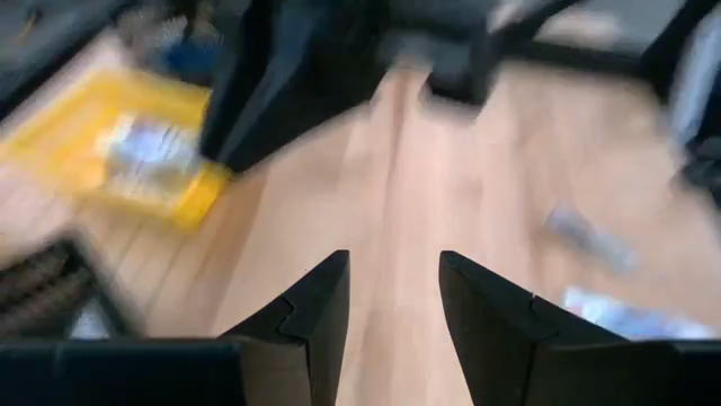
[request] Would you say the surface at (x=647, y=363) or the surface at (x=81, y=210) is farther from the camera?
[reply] surface at (x=81, y=210)
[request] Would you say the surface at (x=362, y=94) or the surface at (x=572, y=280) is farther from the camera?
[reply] surface at (x=572, y=280)
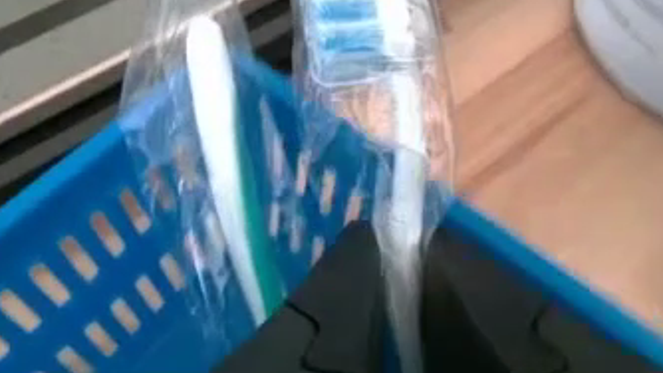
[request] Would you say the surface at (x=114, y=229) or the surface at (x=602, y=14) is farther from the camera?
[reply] surface at (x=602, y=14)
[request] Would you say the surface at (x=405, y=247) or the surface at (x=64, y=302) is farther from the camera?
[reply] surface at (x=64, y=302)
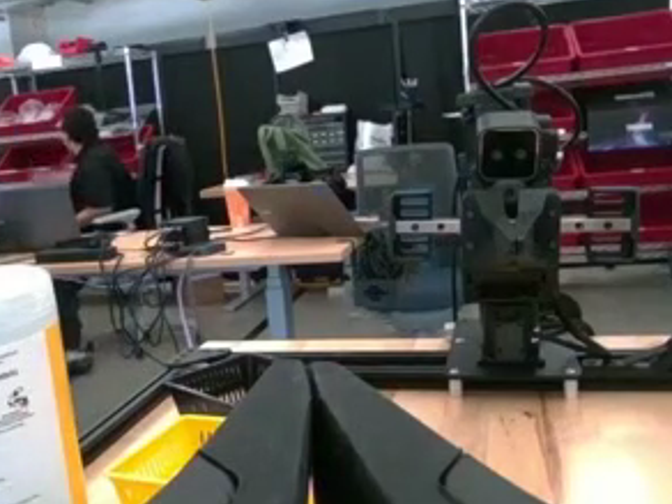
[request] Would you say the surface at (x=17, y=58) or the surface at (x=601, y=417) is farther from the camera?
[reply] surface at (x=17, y=58)
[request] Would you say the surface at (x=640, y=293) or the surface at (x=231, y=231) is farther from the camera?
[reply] surface at (x=640, y=293)
